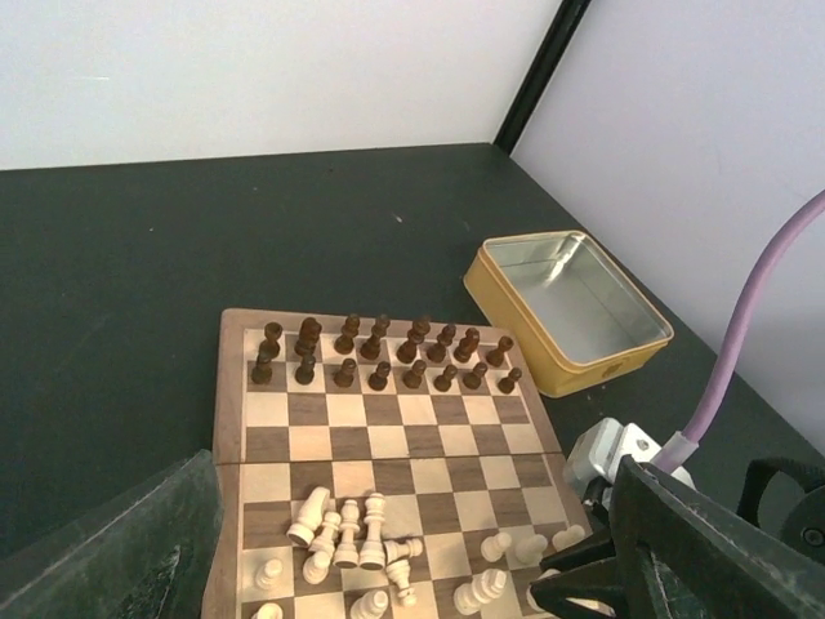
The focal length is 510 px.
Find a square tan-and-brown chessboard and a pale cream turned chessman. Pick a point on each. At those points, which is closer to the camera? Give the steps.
Square tan-and-brown chessboard: at (465, 463), depth ≈ 40.8 cm
Pale cream turned chessman: at (311, 515), depth ≈ 32.7 cm
Compare the depths: 32.7 < 40.8
Answer: pale cream turned chessman
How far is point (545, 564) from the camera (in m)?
0.32
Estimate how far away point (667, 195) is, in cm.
73.0
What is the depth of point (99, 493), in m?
0.33
